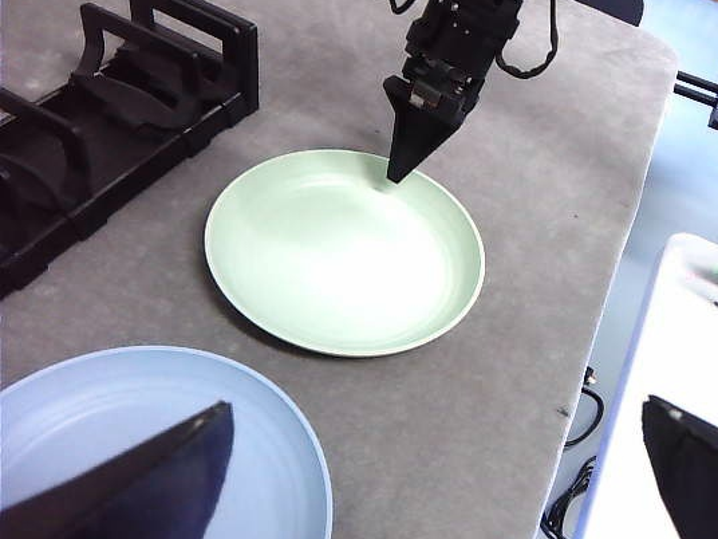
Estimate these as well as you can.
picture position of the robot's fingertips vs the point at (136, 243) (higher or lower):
Lower.
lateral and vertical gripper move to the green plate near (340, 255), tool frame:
Left 75 mm; down 62 mm.
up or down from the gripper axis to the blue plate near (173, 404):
Down.
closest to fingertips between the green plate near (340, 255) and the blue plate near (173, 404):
The blue plate.
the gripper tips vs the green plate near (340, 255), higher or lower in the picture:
Lower.
